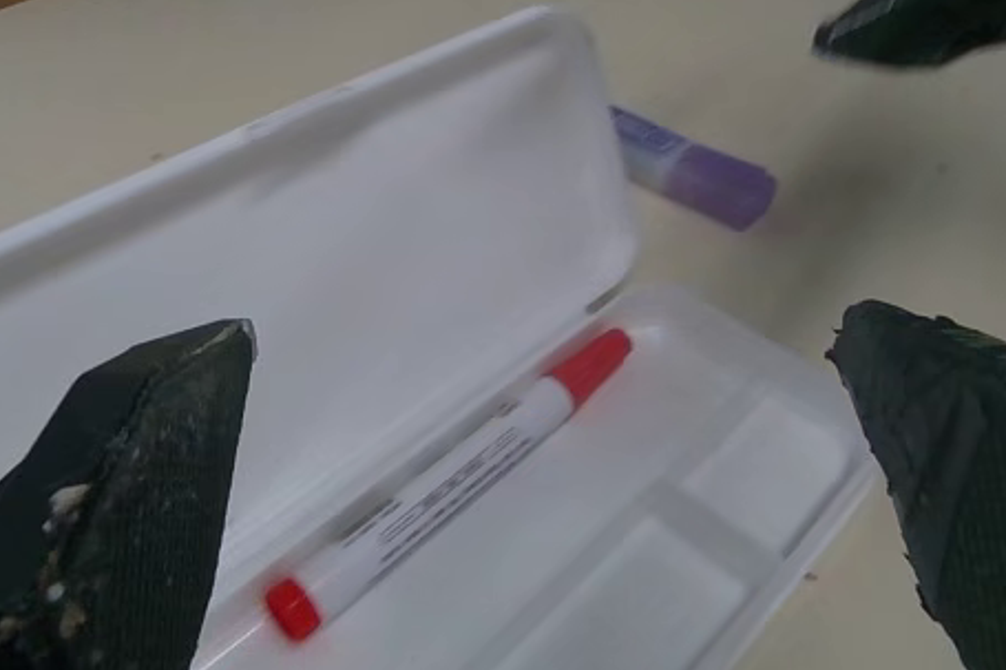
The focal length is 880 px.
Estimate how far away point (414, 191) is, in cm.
22.4
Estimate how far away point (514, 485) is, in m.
0.23
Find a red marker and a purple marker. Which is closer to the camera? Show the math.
Red marker: pixel (337, 576), depth ≈ 20.2 cm
Purple marker: pixel (726, 189), depth ≈ 31.8 cm
Compare the depths: 20.2 < 31.8
Closer: red marker
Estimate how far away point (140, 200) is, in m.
0.18
